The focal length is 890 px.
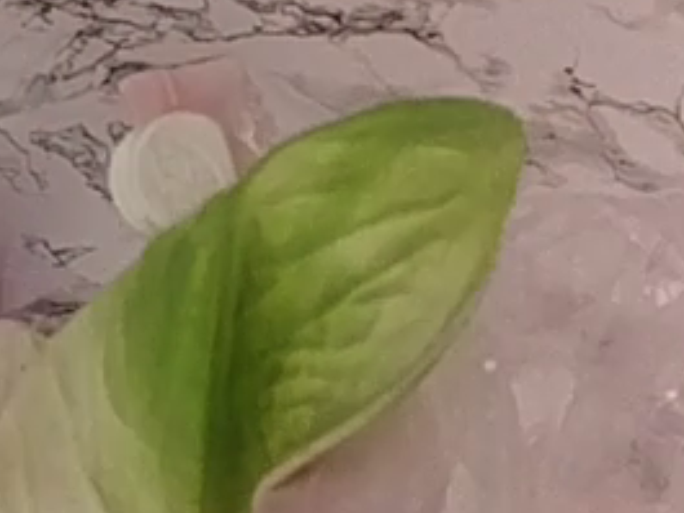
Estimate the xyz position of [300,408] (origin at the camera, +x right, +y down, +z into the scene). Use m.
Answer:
(-0.004, 0.015, 0.088)

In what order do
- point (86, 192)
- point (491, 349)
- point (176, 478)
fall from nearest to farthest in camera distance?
point (176, 478) < point (491, 349) < point (86, 192)

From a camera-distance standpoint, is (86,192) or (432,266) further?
(86,192)

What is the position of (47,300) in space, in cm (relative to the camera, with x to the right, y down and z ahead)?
(-13.1, 2.0, 38.2)

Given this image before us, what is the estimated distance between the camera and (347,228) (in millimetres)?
90

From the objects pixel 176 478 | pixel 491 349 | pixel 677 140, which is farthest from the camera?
pixel 677 140

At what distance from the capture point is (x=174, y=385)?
0.279 ft

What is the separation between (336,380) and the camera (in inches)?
3.47

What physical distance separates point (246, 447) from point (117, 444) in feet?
0.04

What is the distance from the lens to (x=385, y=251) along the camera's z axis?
0.293 feet

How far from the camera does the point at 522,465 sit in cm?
33.3

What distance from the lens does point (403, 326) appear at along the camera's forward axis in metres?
0.09

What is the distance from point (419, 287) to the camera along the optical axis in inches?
3.50

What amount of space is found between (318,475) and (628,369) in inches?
10.95

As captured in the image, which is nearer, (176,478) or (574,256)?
(176,478)

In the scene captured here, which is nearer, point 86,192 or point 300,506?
point 300,506

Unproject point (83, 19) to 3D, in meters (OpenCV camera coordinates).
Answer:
(-0.131, -0.124, 0.437)

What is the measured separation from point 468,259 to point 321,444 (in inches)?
0.94

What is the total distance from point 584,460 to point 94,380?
0.915 ft

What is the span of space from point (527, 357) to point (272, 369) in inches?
10.75

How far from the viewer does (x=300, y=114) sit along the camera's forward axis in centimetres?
40.1

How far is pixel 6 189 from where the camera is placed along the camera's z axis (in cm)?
40.6

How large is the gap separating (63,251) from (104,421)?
1.051 feet
